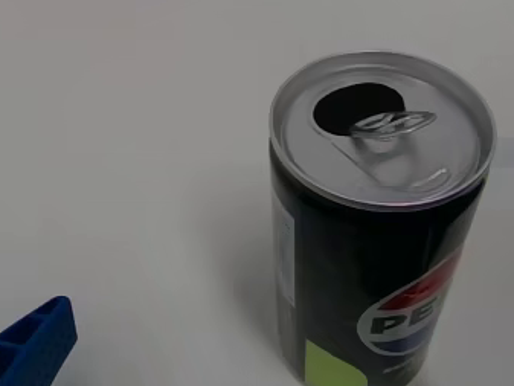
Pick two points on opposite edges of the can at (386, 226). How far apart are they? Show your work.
Real size ≈ 4.7 cm
Edges: (275, 226), (469, 226)
Size in pixels = 469 − 275 = 194 px
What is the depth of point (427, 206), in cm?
12.7
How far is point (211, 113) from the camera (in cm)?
29.1
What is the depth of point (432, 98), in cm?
14.8
